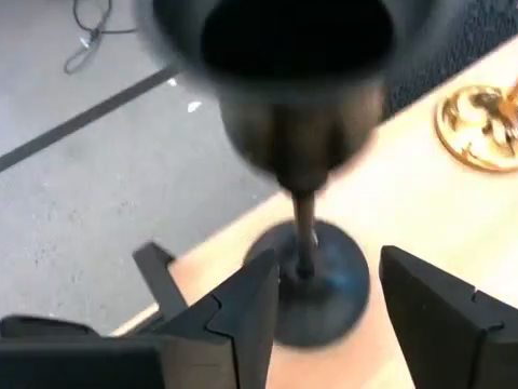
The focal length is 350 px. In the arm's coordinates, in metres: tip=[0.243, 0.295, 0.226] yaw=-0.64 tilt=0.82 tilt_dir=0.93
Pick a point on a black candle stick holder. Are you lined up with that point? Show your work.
Black candle stick holder: pixel (308, 276)
Spot straight below the gripper: (316, 299)
Offset right in the picture ≈ -0.004 m
Offset up in the picture ≈ 0.010 m
Picture right, in the arm's axes = (cos(yaw), sin(yaw)) = (cos(-0.64), sin(-0.64)) = (0.802, -0.597)
Picture up, in the arm's axes = (-sin(yaw), cos(yaw)) = (0.597, 0.802)
Move = offset right × picture right + offset up × picture up = -0.004 × (0.802, -0.597) + 0.010 × (0.597, 0.802) = (0.003, 0.010) m
Goal = tip + move = (0.243, 0.295) + (0.003, 0.010) = (0.246, 0.305) m
Distance to move = √(0.003² + 0.010²) = 0.010 m
Lined up (within 0.02 m)? 0.010 < 0.02, so yes
